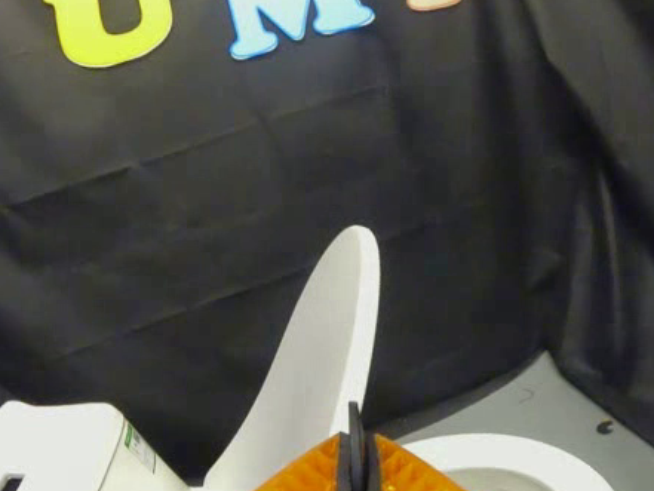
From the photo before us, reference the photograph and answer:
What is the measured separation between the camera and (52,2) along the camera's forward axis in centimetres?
85.8

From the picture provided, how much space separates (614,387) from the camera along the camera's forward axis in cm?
90.4

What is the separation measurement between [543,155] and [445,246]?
0.367 meters

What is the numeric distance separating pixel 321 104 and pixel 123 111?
0.427 m

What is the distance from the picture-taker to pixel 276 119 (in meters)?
1.000

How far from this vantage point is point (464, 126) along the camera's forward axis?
1095 mm

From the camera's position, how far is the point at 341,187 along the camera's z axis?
3.409 ft

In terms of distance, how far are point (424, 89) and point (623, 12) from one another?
52.9 cm

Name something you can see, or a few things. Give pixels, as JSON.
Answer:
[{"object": "raised toilet lid", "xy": [313, 358]}]

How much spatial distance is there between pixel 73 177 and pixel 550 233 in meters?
1.134

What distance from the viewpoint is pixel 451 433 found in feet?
3.188

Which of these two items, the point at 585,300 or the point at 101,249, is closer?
the point at 101,249

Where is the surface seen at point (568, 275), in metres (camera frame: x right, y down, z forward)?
(0.615, 0.090, 1.133)

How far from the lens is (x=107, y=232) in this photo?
926 millimetres

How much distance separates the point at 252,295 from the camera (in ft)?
3.313

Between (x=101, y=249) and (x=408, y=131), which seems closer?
(x=101, y=249)

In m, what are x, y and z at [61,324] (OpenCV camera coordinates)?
(-0.554, 0.187, 0.894)
